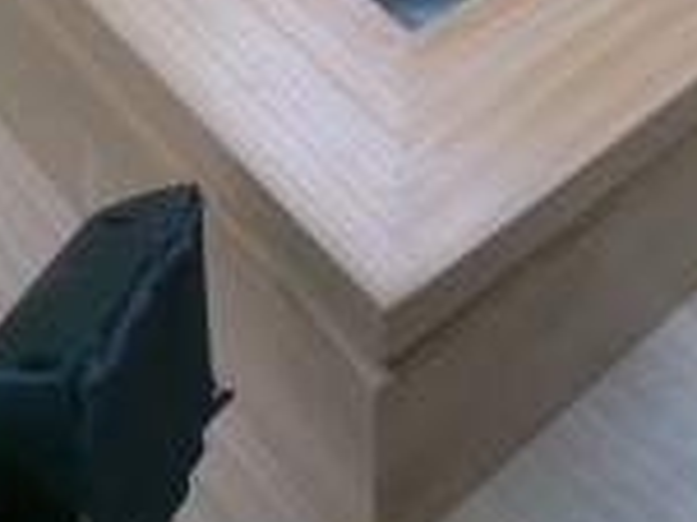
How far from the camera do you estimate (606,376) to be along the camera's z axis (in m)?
0.182

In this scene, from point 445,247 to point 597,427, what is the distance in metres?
0.088

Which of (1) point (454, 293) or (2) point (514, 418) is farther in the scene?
(2) point (514, 418)

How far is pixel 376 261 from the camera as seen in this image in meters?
0.101

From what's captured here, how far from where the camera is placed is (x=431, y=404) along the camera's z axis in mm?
121

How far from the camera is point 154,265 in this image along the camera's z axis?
0.084m

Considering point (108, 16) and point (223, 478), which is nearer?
point (108, 16)

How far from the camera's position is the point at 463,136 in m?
0.108

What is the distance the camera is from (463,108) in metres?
0.110

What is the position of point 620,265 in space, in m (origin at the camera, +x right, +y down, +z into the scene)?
(0.039, 0.001, 0.143)

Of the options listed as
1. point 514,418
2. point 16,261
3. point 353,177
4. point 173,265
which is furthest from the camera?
point 16,261

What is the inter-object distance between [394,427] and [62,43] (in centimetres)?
6.3

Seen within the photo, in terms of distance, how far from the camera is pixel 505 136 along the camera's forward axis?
0.108 m

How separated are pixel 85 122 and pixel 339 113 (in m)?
0.054

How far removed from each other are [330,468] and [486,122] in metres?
0.062

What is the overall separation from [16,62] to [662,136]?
0.110 m

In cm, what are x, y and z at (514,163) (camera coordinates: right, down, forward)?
(1.8, -1.0, 10.6)

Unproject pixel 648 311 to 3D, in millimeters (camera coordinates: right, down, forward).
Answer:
(52, 9, 172)

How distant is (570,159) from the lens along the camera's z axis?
106mm

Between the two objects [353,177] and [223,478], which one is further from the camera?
[223,478]

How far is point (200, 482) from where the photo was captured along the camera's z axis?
0.173 metres

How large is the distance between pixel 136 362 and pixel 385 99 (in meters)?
0.047

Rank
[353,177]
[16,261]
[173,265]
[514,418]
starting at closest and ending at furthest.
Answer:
1. [173,265]
2. [353,177]
3. [514,418]
4. [16,261]
